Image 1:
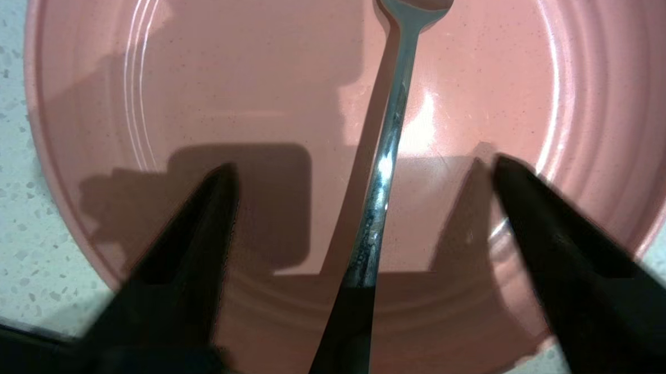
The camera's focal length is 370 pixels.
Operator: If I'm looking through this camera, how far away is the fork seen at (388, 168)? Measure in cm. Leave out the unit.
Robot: 12.0
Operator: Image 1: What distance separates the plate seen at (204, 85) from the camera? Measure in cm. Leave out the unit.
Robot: 12.0
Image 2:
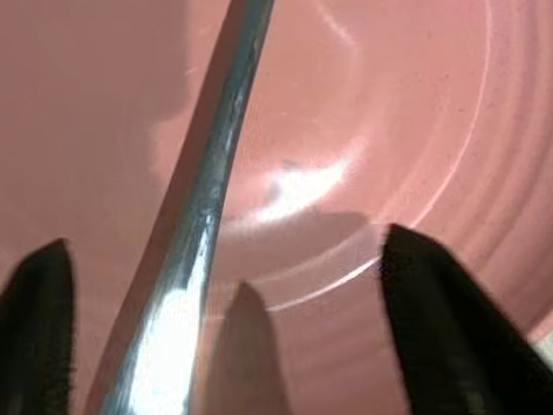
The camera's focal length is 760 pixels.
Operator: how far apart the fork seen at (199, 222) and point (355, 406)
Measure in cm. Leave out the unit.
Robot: 5.0
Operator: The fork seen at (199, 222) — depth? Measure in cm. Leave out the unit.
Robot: 15.9
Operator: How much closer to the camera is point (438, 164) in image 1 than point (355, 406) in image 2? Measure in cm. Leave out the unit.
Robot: 3.2
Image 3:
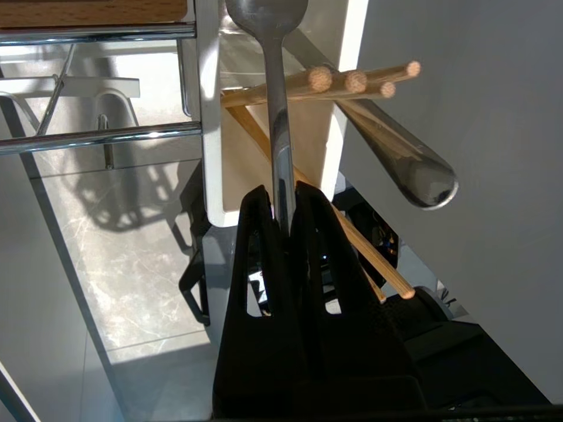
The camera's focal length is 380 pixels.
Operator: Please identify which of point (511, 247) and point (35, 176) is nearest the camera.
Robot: point (511, 247)
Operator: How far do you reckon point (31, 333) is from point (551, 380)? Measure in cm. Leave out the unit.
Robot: 64.3
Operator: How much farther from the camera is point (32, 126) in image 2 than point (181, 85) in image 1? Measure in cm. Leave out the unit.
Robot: 4.6
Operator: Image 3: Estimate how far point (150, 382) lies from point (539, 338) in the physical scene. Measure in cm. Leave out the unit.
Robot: 136.5
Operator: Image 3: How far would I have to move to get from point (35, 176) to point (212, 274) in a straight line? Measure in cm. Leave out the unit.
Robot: 41.2
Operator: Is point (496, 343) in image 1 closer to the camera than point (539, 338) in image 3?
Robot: yes
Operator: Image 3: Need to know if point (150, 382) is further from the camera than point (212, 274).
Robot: yes
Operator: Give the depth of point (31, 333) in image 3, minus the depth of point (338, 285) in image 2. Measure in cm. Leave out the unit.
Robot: 38.1
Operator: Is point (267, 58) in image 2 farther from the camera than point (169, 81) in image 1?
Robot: yes
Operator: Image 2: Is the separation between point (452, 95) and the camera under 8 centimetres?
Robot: no
